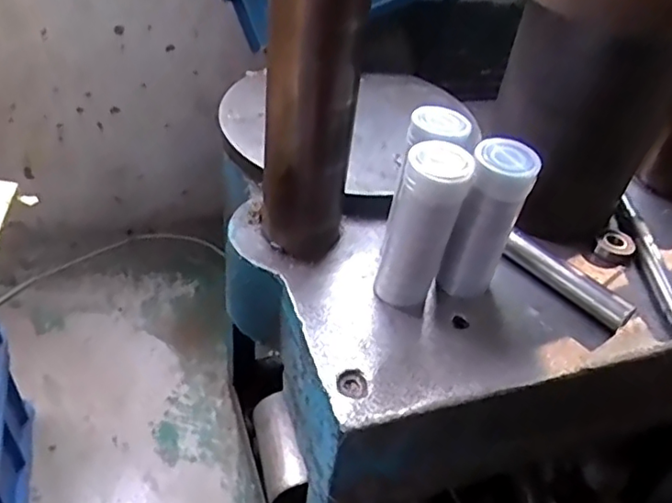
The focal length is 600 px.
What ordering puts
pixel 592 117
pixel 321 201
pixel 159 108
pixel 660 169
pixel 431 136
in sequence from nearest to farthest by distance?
1. pixel 431 136
2. pixel 321 201
3. pixel 592 117
4. pixel 660 169
5. pixel 159 108

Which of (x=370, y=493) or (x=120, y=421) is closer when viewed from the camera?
(x=370, y=493)

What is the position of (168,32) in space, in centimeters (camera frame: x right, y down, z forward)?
(-26.2, -34.2, 93.6)

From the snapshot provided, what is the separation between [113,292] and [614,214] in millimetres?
804

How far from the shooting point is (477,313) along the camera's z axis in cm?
44.9

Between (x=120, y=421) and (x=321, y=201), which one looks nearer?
(x=321, y=201)

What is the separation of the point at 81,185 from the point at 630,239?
0.888 meters

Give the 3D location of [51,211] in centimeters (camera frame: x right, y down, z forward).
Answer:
(-50.2, -7.1, 105.7)

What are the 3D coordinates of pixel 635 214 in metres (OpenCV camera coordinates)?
(0.273, -0.034, 0.545)

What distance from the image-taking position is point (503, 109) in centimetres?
49.1

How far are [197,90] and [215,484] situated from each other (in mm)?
628

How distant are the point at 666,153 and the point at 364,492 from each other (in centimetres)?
40.8

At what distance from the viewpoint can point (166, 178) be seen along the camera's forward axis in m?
1.114

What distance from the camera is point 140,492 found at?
2.548 ft

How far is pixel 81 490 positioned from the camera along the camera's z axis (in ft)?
2.532

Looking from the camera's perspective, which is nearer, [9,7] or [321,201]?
[321,201]

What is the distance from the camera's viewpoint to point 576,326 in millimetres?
450

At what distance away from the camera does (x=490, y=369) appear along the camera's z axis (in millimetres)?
417

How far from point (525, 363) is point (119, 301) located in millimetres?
775

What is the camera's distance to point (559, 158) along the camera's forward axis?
19.50 inches

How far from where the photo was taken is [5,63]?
88.8 cm

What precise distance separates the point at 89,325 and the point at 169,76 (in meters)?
0.426

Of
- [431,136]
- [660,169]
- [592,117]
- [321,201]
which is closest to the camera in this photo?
[431,136]
